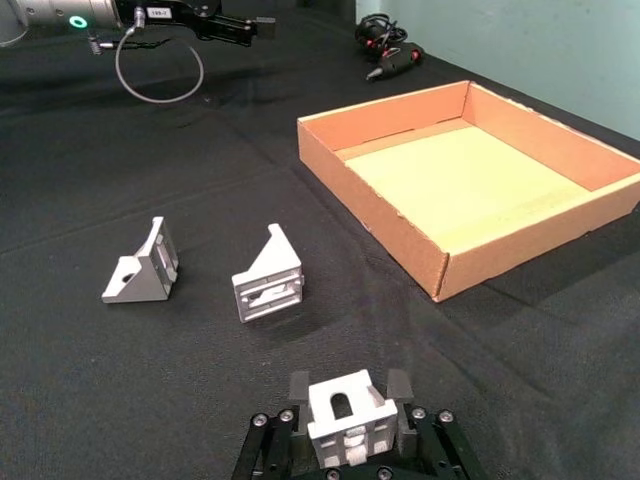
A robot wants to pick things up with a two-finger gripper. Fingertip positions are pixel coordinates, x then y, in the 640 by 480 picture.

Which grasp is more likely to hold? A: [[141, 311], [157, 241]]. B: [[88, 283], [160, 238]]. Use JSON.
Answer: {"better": "A", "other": "slips"}

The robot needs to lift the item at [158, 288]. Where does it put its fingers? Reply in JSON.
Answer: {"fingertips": [[117, 304], [192, 253]]}

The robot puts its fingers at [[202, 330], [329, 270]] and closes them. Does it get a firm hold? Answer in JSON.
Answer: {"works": true}

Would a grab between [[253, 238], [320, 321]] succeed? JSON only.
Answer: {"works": true}

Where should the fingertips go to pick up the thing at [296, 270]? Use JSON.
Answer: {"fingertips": [[246, 244], [291, 329]]}

